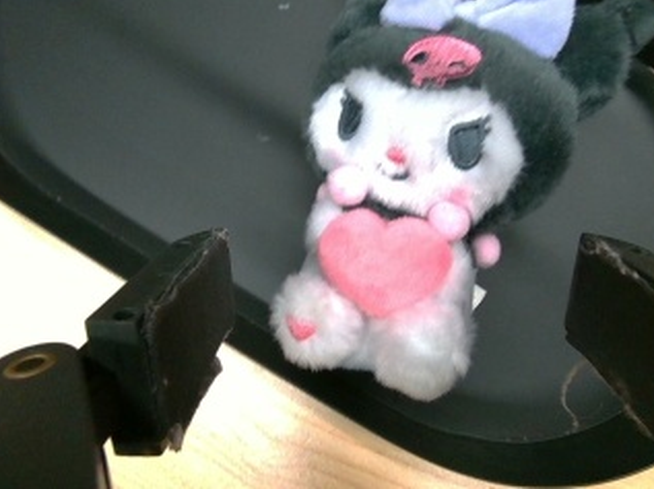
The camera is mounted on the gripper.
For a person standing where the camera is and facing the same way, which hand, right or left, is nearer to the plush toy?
right
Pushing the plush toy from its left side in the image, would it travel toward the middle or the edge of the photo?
the edge
